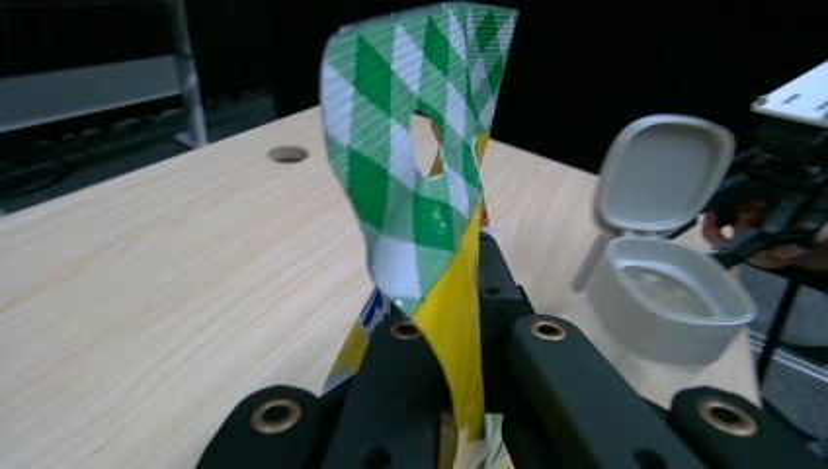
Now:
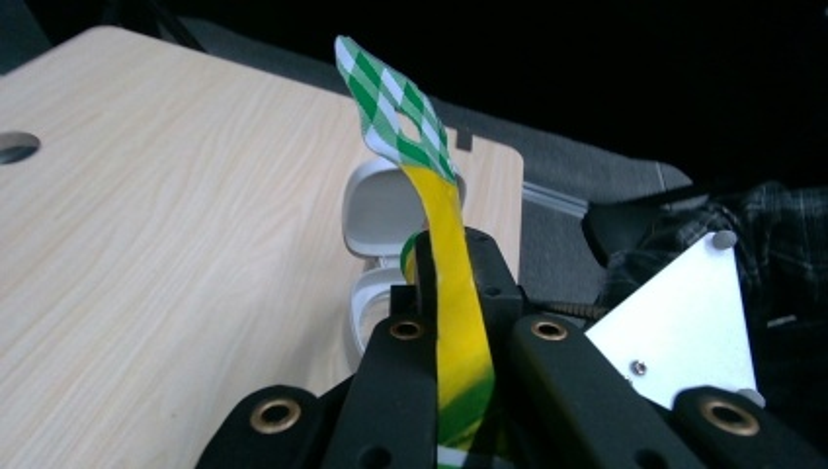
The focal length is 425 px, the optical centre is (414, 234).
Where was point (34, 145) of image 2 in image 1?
[304, 155]
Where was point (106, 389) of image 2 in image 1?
[343, 321]
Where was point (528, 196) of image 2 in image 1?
hidden
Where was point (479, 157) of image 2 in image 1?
hidden
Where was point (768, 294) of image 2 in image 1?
out of view
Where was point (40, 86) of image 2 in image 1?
[311, 123]
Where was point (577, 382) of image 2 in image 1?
on the gripper
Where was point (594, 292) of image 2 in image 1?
hidden
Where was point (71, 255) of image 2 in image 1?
[323, 224]
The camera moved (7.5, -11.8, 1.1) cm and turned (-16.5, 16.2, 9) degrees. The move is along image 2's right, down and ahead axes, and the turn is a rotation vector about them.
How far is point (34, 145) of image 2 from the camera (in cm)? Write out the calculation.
Same point in image 1: (304, 155)
Lens distortion: small
With the camera's turn undone = (304, 155) rotated by (16.5, -16.2, -9) degrees = (115, 30)
Parallax in y = 30 - 145 = -115 px
Pixels from centre = 30 - 234 = -204 px
Depth = (focal length * move down - pixels from centre * move ahead) / parallax = (425 * (-11.8) - (-204) * 1.1) / (-115) = (-5015 - (-224.4)) / (-115) = -4790.6 / (-115) = 41.7 cm
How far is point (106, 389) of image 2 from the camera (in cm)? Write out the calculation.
Same point in image 1: (343, 321)
Lens distortion: small
With the camera's turn undone = (343, 321) rotated by (16.5, -16.2, -9) degrees = (219, 220)
Parallax in y = 220 - 389 = -169 px
Pixels from centre = 220 - 234 = -14 px
Depth = (focal length * move down - pixels from centre * move ahead) / parallax = (425 * (-11.8) - (-14) * 1.1) / (-169) = (-5015 - (-15.4)) / (-169) = -4999.6 / (-169) = 29.6 cm
